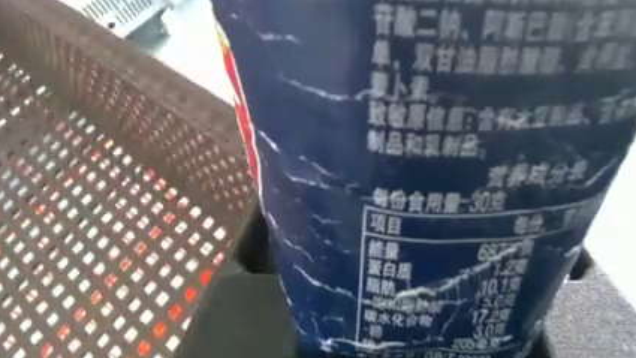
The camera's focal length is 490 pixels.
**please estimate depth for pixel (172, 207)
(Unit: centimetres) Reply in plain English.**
The z-distance from the camera to pixel (172, 207) is 28.9 centimetres.

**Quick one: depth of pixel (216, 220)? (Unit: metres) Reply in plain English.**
The z-distance from the camera to pixel (216, 220) is 0.280 metres.

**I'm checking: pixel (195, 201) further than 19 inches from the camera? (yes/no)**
No.

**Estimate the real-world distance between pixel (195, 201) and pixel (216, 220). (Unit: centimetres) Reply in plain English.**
A straight line from pixel (195, 201) to pixel (216, 220) would be 1.8 centimetres long.

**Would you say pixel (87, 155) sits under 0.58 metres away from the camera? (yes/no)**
Yes.

